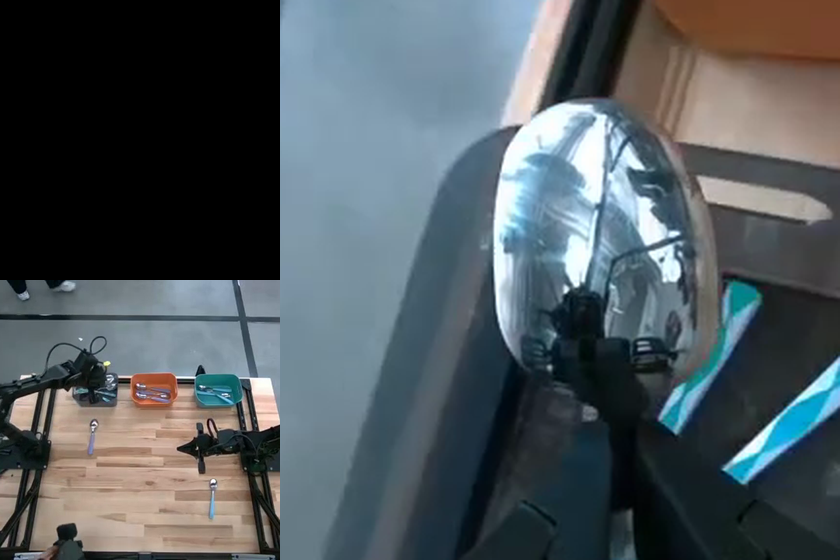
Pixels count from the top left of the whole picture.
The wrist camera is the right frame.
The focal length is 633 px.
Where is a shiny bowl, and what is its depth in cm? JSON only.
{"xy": [601, 236], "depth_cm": 9.7}
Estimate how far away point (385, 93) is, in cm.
135.2
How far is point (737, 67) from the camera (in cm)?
22.7
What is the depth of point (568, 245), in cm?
9.8
